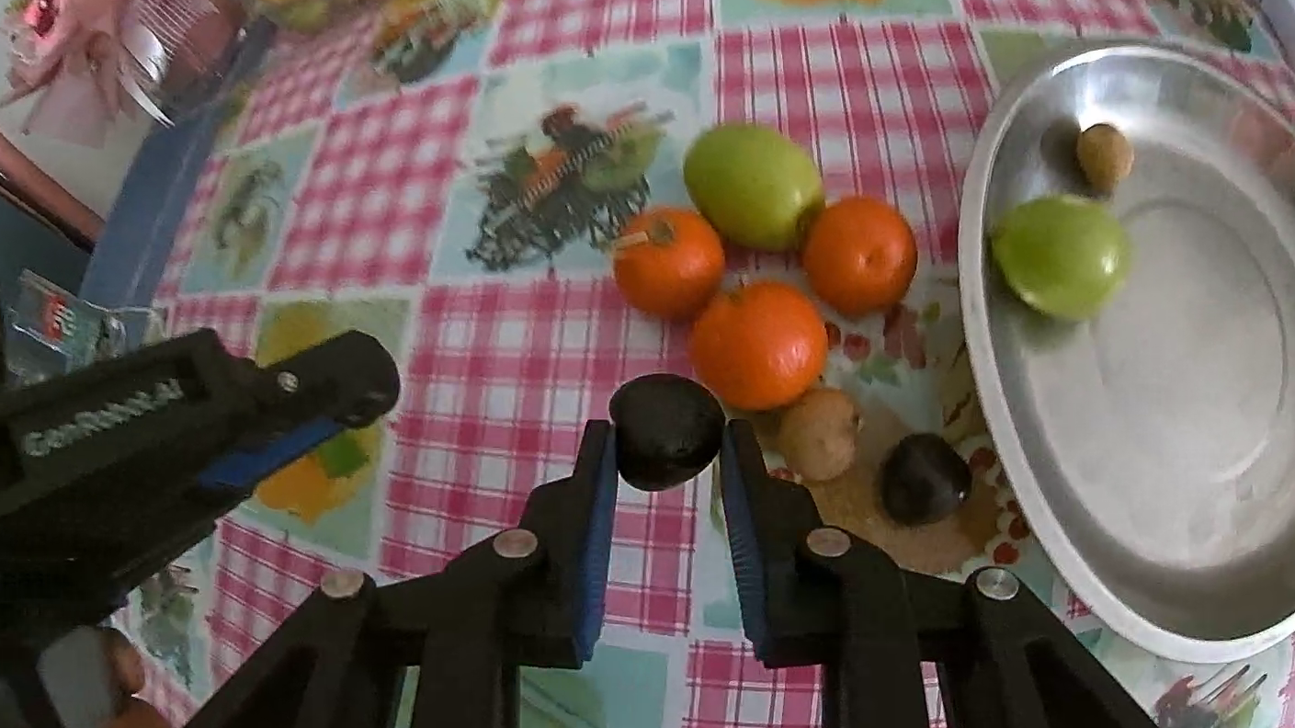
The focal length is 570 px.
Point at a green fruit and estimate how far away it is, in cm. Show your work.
Pixel: (754, 181)
Endpoints: (721, 234), (781, 135)
Size in pixels = √((781 - 721)² + (234 - 135)²) = 116 px
Actual size ≈ 3.8 cm
Distance from the camera = focal length × actual size / size in pixels = 570 × 3.8 / 116 = 18.7 cm
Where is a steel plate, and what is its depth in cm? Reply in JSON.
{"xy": [1116, 417], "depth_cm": 14.2}
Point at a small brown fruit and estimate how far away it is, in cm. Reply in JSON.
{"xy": [1106, 156], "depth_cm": 15.9}
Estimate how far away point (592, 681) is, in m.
0.153
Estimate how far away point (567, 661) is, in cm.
6.7
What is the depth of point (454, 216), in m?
0.243
